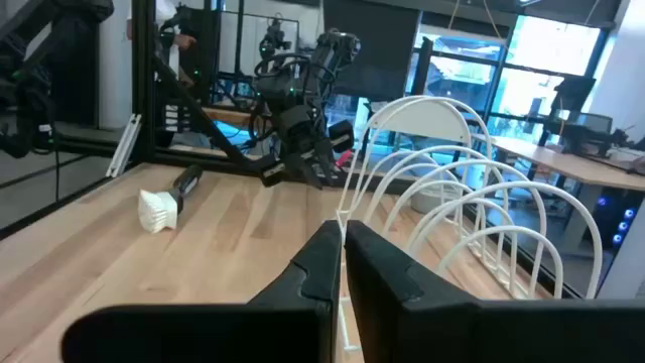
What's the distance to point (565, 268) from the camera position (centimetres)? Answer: Point (565, 268) lies at roughly 241.0 cm from the camera.
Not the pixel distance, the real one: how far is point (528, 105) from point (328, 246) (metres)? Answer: Point (528, 105) and point (328, 246) are 5.118 m apart.
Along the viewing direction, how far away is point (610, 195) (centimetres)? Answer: The distance between the lens and point (610, 195) is 272.0 cm.
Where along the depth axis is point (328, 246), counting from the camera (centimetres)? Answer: The distance from the camera to point (328, 246) is 8.4 cm.
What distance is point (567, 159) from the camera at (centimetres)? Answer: From where the picture was taken, point (567, 159) is about 294.9 cm away.
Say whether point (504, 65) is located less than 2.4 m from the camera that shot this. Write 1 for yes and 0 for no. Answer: 0
